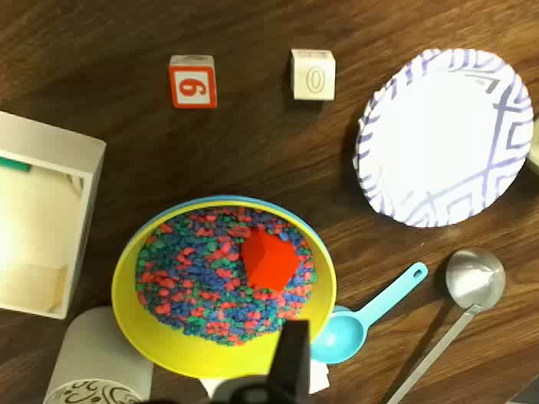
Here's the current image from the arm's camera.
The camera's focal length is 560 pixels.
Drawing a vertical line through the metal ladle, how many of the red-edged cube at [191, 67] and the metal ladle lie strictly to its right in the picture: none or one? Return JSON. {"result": "none"}
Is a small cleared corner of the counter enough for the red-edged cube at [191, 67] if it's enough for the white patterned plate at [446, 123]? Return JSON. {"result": "yes"}
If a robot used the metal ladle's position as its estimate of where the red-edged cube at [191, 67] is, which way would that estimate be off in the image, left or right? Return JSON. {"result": "right"}
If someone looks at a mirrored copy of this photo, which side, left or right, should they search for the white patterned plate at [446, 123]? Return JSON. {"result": "left"}
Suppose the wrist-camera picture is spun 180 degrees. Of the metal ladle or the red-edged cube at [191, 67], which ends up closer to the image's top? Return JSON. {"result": "the metal ladle"}
